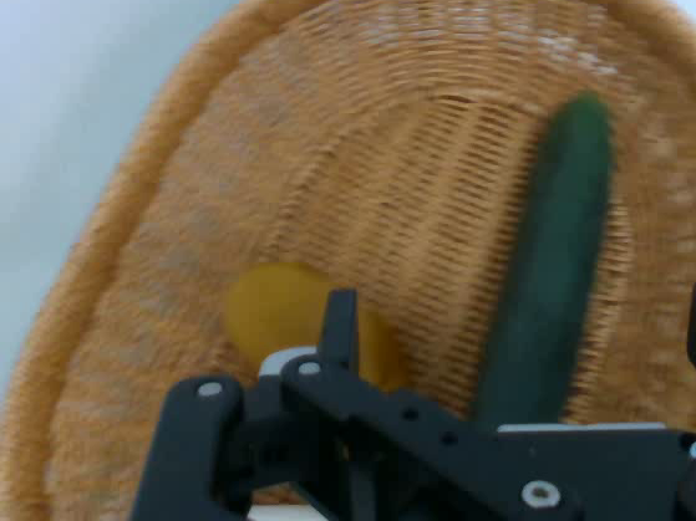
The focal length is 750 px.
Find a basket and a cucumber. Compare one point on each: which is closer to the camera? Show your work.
Basket: at (374, 147), depth ≈ 38.3 cm
Cucumber: at (553, 261), depth ≈ 29.8 cm
Comparison: 29.8 < 38.3
Closer: cucumber
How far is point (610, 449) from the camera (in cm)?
11.3
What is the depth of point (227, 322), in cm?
32.0
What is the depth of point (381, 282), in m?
0.36
